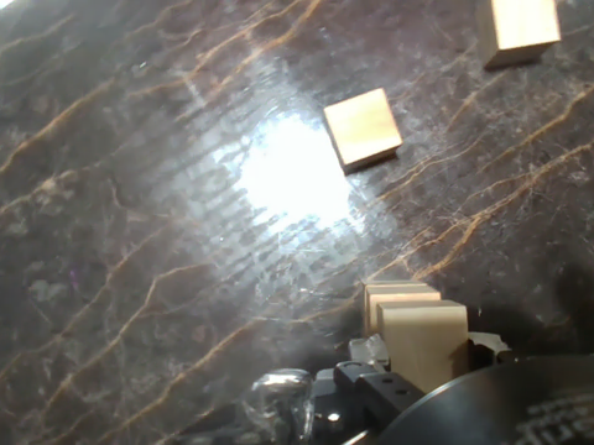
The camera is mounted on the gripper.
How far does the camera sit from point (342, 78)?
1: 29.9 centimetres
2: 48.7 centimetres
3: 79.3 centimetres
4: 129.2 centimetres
1

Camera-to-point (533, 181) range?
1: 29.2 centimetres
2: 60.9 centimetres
1

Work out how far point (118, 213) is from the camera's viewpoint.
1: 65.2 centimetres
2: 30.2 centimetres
2

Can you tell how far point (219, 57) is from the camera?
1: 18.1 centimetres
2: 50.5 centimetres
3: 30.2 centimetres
3

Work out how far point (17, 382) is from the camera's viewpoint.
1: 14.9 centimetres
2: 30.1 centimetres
2

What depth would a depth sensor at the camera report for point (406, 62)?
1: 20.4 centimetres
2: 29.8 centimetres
2

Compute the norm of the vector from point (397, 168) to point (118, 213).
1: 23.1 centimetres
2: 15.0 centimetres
2

